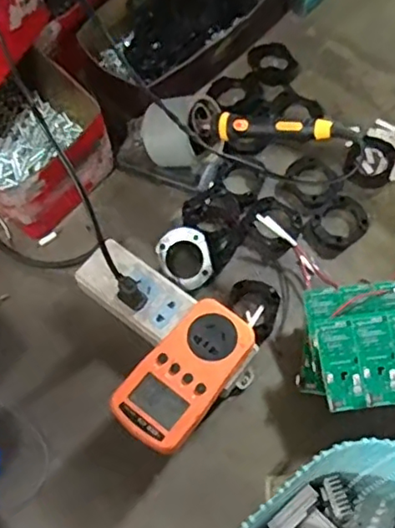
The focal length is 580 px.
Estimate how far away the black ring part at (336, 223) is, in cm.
58.8
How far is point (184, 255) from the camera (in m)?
0.550
